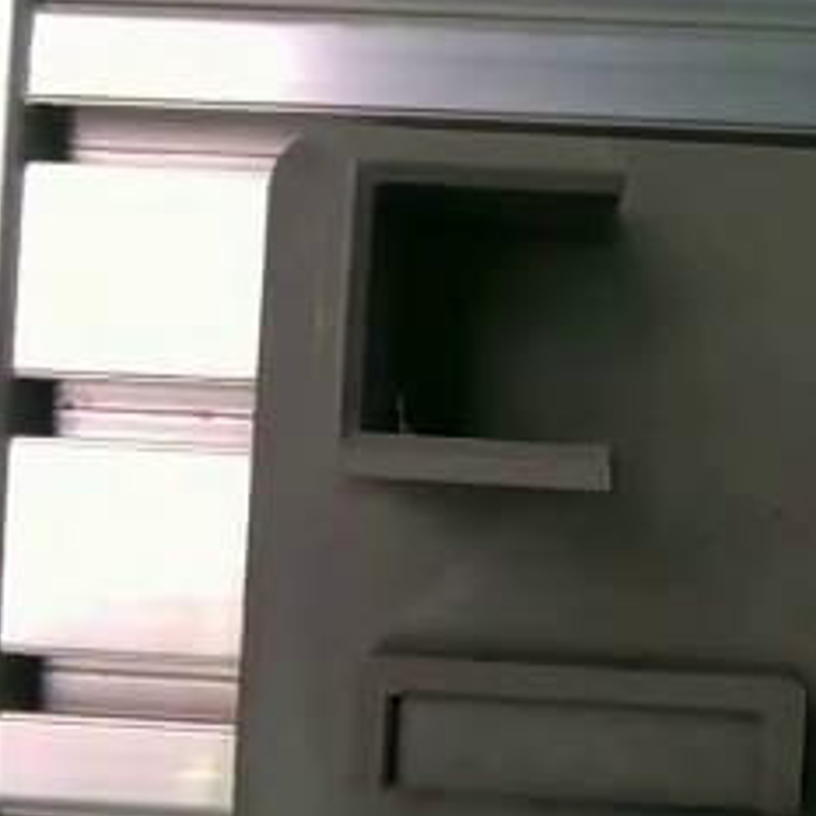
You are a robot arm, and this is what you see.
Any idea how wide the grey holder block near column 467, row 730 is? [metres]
0.017 metres.
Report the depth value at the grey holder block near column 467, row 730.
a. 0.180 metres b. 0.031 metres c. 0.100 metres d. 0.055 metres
a
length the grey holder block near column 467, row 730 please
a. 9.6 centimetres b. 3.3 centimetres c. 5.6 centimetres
c
